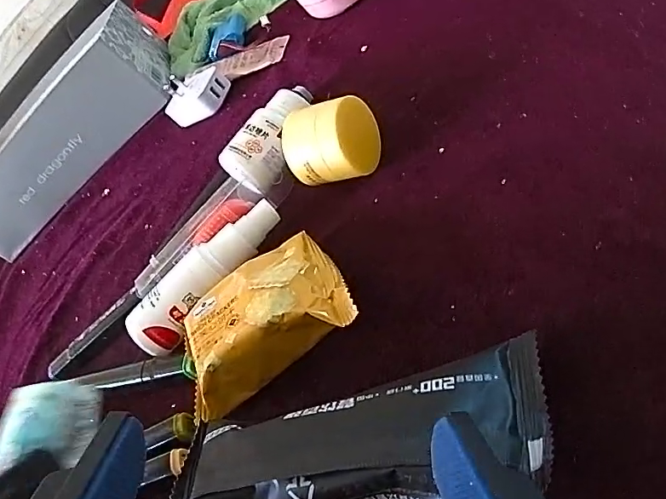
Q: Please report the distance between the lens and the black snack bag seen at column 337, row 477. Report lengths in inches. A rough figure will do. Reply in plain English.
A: The distance between the lens and the black snack bag seen at column 337, row 477 is 5 inches.
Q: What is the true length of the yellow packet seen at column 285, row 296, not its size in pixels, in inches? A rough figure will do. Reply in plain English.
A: The real-world length of the yellow packet seen at column 285, row 296 comes to approximately 3 inches.
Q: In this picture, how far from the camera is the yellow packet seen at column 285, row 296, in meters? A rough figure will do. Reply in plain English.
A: From the lens, the yellow packet seen at column 285, row 296 is about 0.20 meters away.
